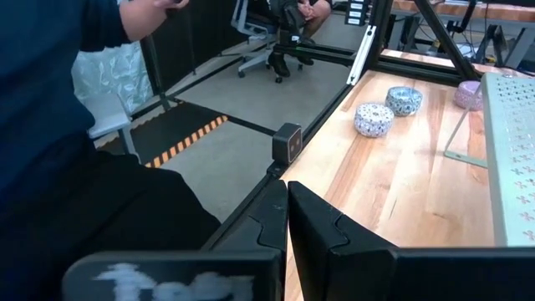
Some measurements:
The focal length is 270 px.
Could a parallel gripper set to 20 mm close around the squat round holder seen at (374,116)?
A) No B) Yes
A)
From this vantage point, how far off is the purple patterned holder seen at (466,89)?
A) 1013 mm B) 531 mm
B)
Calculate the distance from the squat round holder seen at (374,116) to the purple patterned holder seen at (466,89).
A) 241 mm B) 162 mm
A)
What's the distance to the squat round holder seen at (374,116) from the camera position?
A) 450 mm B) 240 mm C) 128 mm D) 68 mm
A)
